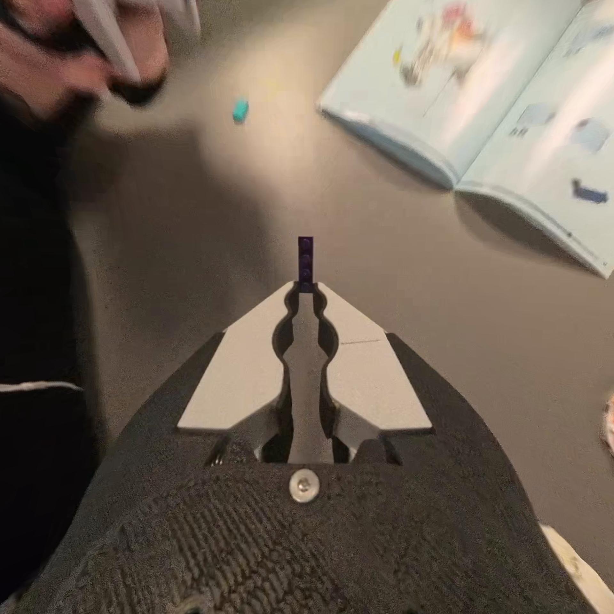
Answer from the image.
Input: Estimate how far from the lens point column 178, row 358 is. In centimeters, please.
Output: 19.8 centimeters
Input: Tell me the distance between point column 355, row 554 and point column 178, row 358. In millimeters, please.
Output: 190 millimeters
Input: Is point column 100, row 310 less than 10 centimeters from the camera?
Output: no
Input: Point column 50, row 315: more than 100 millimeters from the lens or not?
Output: yes
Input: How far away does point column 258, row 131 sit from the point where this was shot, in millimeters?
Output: 207 millimeters
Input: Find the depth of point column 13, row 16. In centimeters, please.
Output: 11.5 centimeters
